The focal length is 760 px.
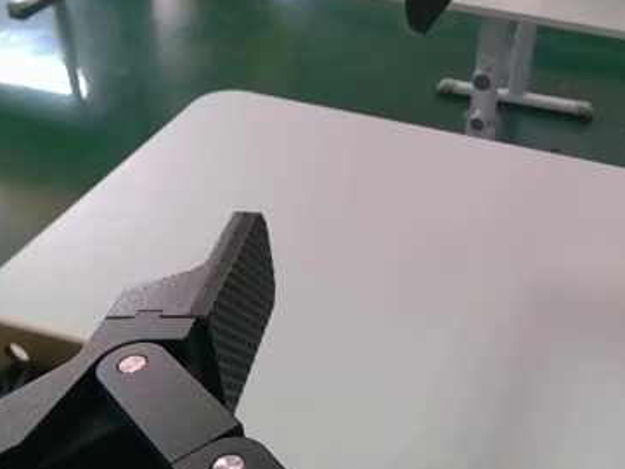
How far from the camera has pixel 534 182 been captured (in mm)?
830

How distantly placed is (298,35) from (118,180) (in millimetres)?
2264

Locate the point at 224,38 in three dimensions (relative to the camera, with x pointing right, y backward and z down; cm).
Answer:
(-32.8, -296.7, -75.5)

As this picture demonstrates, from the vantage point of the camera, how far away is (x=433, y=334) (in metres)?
0.651

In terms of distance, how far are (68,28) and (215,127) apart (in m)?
2.344

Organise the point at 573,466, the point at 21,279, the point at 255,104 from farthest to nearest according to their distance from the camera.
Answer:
the point at 255,104, the point at 21,279, the point at 573,466

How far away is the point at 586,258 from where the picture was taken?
28.43 inches

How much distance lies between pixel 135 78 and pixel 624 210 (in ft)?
7.233

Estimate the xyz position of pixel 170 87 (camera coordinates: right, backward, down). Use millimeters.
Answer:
(-468, -2666, -504)

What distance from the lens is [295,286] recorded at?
706 millimetres

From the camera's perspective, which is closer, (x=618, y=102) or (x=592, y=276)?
(x=592, y=276)

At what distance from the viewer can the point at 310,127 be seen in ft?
3.069

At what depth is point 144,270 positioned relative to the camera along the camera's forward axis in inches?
28.77

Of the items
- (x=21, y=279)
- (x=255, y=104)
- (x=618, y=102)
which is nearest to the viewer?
(x=21, y=279)

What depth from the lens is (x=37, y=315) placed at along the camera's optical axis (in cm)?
69.0

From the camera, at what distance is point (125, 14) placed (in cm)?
316.9

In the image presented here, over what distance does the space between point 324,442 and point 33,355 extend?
8.85 inches

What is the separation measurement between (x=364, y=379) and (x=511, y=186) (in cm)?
32.3

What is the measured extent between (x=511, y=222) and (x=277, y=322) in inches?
10.69

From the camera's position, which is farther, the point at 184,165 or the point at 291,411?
the point at 184,165

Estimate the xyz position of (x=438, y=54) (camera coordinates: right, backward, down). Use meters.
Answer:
(0.487, -2.840, -0.695)

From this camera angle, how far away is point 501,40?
140.0cm

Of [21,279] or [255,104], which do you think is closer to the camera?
[21,279]
